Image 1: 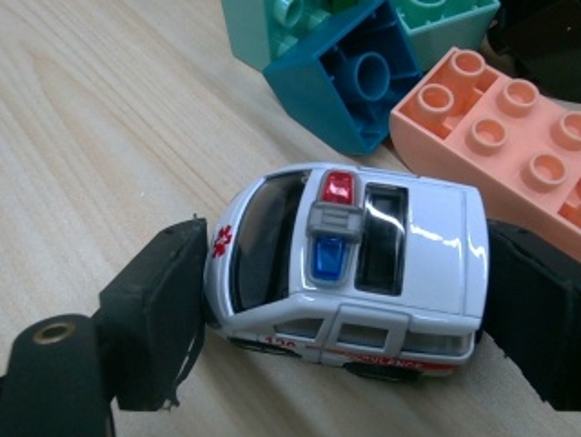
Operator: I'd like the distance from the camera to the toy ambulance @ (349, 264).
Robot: roughly 7.4 cm
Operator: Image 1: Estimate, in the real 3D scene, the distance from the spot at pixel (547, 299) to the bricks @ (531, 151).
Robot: roughly 4.8 cm
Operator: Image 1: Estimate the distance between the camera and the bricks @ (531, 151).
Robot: roughly 9.8 cm
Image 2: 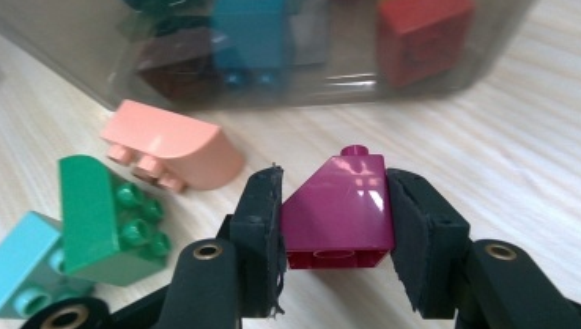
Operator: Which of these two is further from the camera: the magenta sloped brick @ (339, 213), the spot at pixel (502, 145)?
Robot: the spot at pixel (502, 145)
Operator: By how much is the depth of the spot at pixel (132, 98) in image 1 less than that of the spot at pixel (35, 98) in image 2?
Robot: 7.0 cm
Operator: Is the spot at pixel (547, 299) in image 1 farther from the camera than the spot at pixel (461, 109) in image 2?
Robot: no
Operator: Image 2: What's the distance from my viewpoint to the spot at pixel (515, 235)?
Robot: roughly 12.1 cm
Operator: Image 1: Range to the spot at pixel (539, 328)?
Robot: roughly 6.8 cm
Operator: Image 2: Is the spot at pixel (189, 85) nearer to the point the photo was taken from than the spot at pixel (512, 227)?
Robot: no
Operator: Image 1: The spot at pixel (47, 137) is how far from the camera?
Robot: roughly 13.0 cm
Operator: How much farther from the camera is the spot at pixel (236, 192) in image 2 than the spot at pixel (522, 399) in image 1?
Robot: 5.8 cm
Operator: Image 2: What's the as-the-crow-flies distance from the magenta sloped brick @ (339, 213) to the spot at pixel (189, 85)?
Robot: roughly 9.9 cm
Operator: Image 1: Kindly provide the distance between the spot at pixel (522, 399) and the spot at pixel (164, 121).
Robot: roughly 12.9 cm
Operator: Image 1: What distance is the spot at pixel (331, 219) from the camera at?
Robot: roughly 7.5 cm
